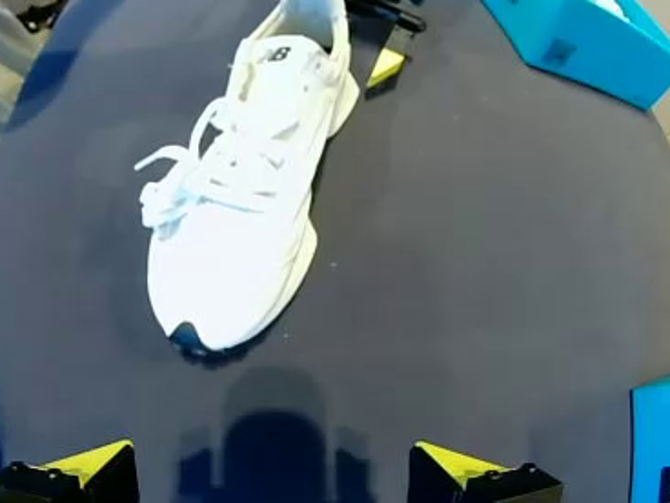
less depth (the shoe near <243, 170> vs point <99, 190>) = the shoe near <243, 170>
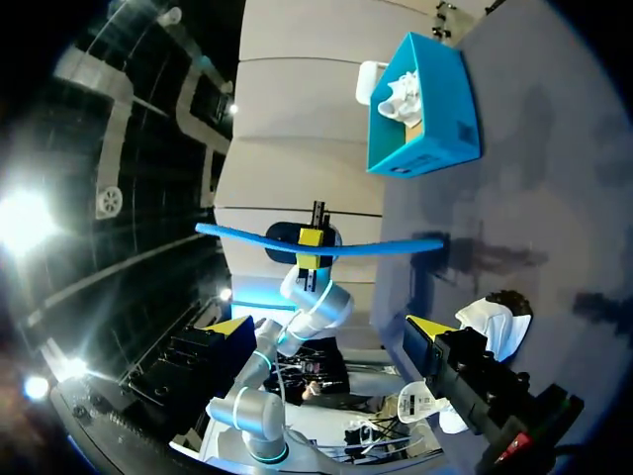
less depth (point <456, 143> vs the shoe near <490, 328>) = the shoe near <490, 328>
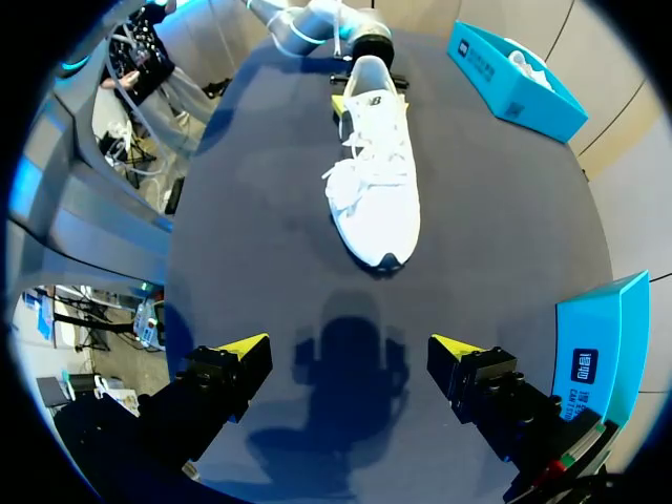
less depth (point <476, 210> vs the shoe near <378, 179>) = the shoe near <378, 179>
